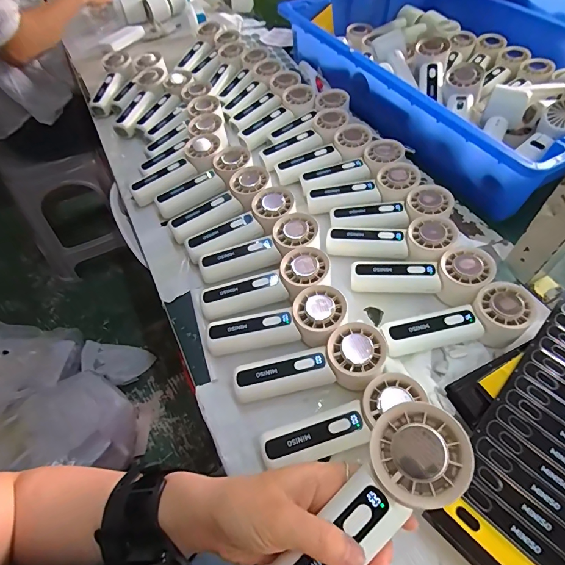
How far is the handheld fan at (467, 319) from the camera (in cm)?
39.4
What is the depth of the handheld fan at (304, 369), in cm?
37.8
